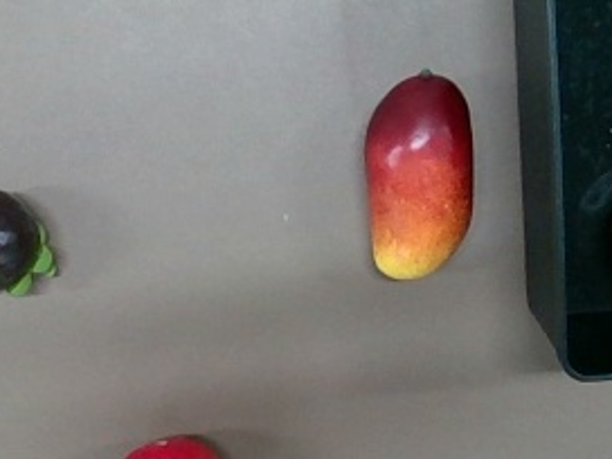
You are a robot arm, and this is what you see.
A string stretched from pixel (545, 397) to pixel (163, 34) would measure 13.3 inches.
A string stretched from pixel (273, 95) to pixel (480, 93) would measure 5.0 inches.
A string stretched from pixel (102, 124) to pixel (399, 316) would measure 8.8 inches.
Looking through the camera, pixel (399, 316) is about 22.2 inches away.
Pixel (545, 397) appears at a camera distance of 22.7 inches.
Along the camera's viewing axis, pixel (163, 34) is 21.0 inches out.
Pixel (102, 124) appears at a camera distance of 21.3 inches.
